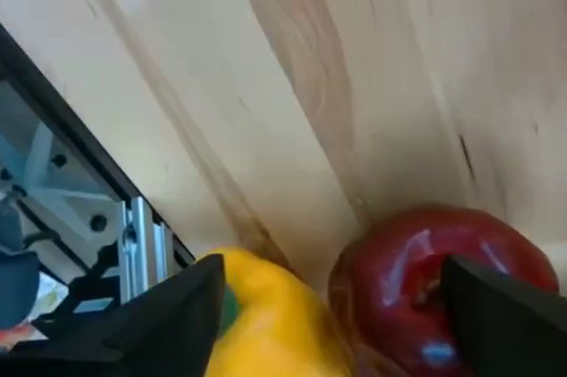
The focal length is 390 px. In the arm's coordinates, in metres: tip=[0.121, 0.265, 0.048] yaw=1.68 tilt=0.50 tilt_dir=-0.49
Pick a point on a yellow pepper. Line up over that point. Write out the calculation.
Yellow pepper: pixel (276, 369)
Spot straight below the gripper: (348, 266)
Offset right in the image ≈ -0.015 m
Offset up in the image ≈ -0.031 m
Image right, in the arm's axes = (cos(yaw), sin(yaw)) = (cos(1.68), sin(1.68)) = (-0.109, 0.994)
Image up, in the arm's axes = (-sin(yaw), cos(yaw)) = (-0.994, -0.109)
Move = offset right × image right + offset up × image up = -0.015 × (-0.109, 0.994) + (-0.031) × (-0.994, -0.109) = (0.032, -0.012) m
New position = tip + move = (0.121, 0.265) + (0.032, -0.012) = (0.153, 0.253) m
Length of the move = √(0.032² + (-0.012)²) = 0.034 m
Lined up to begin with (within 0.02 m)? 0.034 ≥ 0.02, so no
